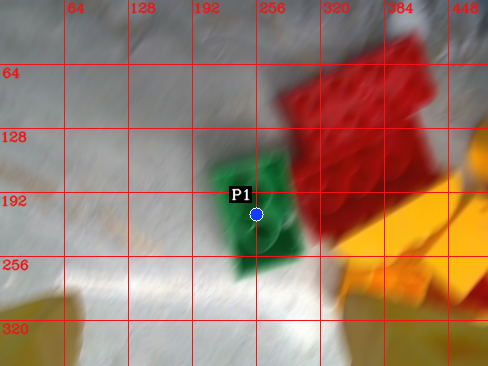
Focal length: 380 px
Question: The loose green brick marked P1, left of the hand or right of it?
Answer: right

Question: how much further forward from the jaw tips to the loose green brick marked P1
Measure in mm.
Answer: 71

